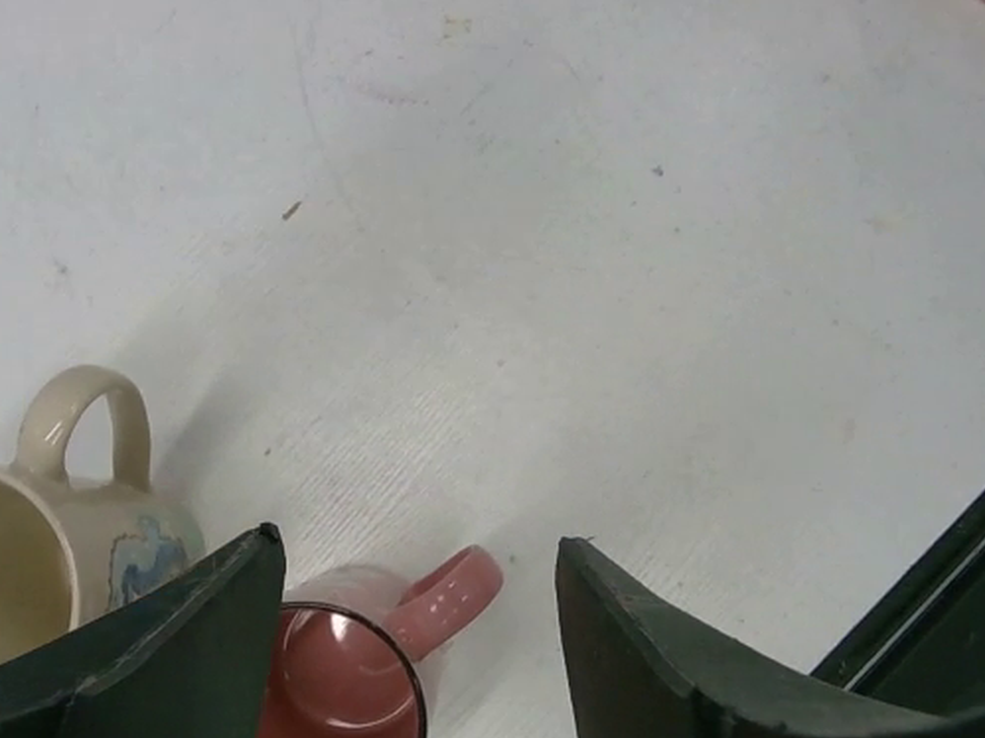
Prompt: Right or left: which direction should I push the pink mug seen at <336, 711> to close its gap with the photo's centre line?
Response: right

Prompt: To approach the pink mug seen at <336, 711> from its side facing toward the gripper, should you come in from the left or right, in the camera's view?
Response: right

